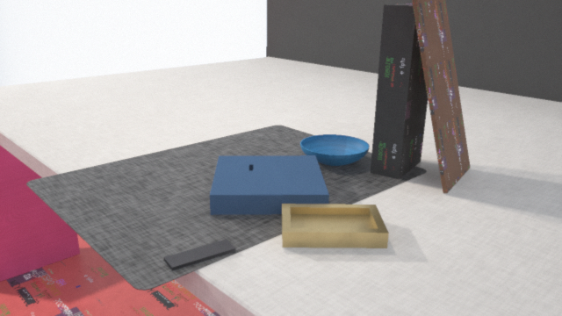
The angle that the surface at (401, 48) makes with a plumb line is 0°.
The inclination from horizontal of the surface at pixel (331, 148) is 32°.
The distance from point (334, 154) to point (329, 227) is 24.6 cm.
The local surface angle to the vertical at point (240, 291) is 90°.
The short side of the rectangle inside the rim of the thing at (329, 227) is 4.6 cm.
